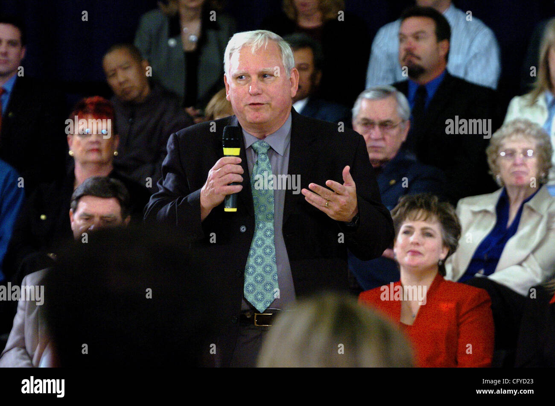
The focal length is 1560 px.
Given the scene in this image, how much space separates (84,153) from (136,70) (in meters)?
1.18

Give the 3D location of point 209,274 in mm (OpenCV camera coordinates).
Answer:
(-90, 94, 2062)

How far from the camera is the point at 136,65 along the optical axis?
833 cm

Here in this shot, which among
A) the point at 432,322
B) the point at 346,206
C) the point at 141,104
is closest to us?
the point at 346,206

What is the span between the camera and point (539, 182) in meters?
6.98

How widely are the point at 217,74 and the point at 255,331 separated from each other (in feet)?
14.7

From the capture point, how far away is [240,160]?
4.08 meters

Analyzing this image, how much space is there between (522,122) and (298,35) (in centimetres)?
147

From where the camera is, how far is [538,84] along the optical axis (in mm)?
7617

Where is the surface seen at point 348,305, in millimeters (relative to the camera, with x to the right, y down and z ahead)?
(96, 138, 2117)

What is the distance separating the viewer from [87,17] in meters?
9.76

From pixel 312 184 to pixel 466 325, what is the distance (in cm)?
174

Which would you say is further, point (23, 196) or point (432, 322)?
point (23, 196)

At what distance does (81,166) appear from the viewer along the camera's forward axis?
23.8ft

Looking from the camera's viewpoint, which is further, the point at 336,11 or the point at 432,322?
the point at 336,11

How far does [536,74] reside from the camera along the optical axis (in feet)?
25.5

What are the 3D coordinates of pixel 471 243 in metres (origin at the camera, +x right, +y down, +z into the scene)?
(0.88, 0.19, 7.06)

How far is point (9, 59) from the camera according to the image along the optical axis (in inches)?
329

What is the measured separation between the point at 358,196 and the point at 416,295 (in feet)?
5.57

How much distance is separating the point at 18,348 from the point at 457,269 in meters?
2.20

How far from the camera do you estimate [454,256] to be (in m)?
7.04

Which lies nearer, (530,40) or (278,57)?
(278,57)

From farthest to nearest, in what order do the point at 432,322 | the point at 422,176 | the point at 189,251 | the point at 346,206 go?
the point at 422,176, the point at 432,322, the point at 346,206, the point at 189,251
